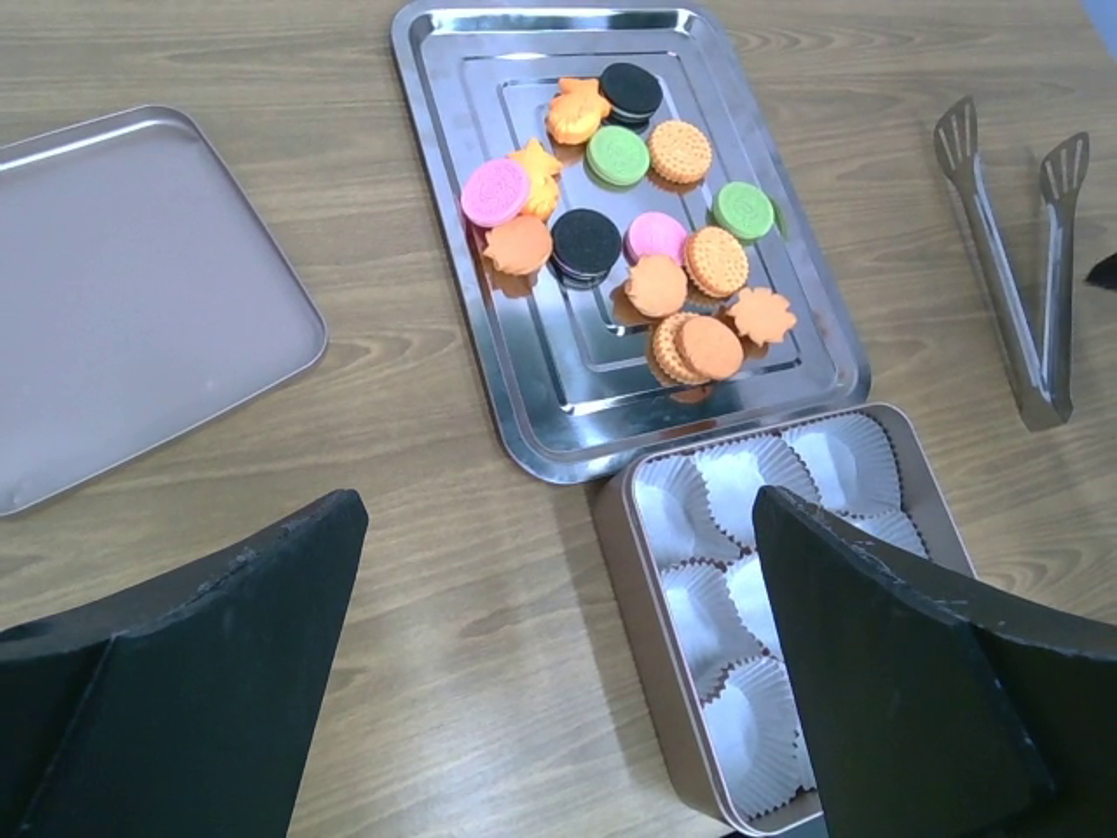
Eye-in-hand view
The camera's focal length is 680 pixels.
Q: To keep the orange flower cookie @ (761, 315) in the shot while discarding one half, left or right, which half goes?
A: left
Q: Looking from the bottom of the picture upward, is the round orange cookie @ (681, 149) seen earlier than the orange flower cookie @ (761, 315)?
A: no
